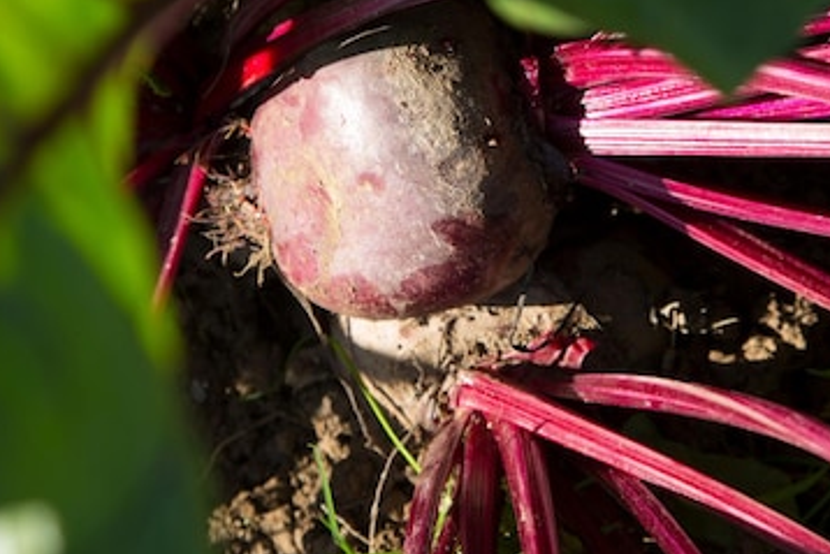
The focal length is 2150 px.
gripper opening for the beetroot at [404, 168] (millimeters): 79
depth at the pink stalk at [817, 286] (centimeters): 55.6
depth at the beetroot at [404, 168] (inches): 21.2
